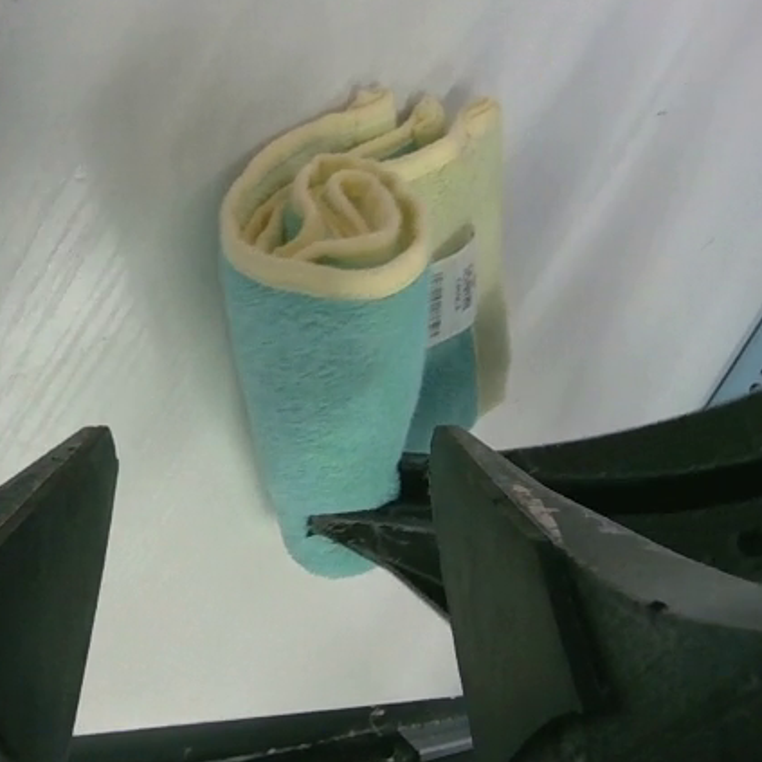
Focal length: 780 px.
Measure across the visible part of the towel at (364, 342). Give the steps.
Real size ~ 11.5 cm
Endpoints: (357, 95), (369, 507)
Size in pixels = sqrt((369 - 357)**2 + (507 - 95)**2) = 412 px
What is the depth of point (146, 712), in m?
0.269
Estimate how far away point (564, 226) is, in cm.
31.3
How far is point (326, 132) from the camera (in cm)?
20.1
